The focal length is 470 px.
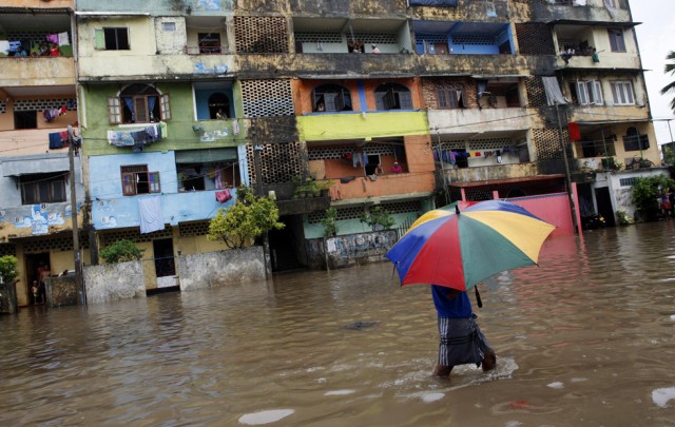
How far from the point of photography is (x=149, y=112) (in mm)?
22578

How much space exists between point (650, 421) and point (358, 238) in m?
18.2

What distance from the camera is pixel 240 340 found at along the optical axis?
6996 millimetres

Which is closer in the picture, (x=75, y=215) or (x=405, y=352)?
(x=405, y=352)

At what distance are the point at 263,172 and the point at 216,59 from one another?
607cm

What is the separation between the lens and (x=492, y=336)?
5.54m

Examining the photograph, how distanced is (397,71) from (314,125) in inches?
226

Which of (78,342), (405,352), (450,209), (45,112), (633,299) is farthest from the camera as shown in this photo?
(45,112)

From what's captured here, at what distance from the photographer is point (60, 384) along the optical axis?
5496 mm

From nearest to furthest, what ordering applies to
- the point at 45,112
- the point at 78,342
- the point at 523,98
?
the point at 78,342 → the point at 45,112 → the point at 523,98

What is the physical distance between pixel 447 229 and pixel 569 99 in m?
29.6

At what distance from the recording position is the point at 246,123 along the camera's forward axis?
23297mm

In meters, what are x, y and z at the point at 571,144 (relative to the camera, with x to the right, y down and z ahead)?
(14.35, -4.21, 28.70)

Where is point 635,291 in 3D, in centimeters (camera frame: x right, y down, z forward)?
(453, 119, 711)

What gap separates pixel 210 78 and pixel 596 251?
18.2 m

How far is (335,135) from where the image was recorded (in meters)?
24.5

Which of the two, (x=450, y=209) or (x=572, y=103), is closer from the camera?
(x=450, y=209)

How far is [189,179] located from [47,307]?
8.49 metres

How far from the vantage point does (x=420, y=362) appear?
15.8ft

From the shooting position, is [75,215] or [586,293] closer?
[586,293]

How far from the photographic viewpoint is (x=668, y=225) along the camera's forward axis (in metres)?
21.5

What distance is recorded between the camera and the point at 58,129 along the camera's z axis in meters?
21.2

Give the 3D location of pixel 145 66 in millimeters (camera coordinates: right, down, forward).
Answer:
(-9184, -6995, 22297)
